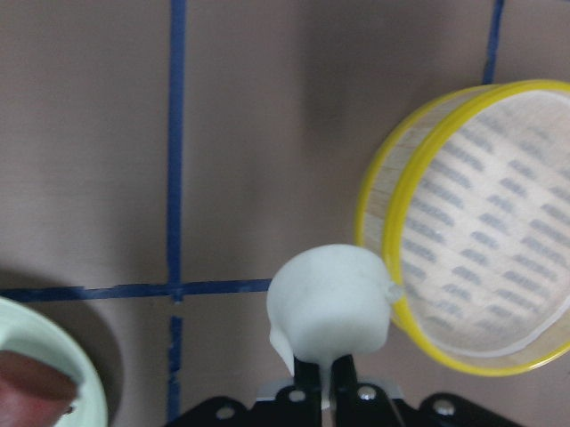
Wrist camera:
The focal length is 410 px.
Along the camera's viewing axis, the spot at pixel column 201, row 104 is 29 cm out.
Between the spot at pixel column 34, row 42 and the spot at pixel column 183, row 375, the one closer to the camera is the spot at pixel column 34, row 42.
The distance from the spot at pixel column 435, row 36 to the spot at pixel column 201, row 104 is 20 cm.
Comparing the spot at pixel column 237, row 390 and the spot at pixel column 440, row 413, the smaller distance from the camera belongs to the spot at pixel column 440, row 413.
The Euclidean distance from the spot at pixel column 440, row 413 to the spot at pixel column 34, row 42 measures 30 cm.
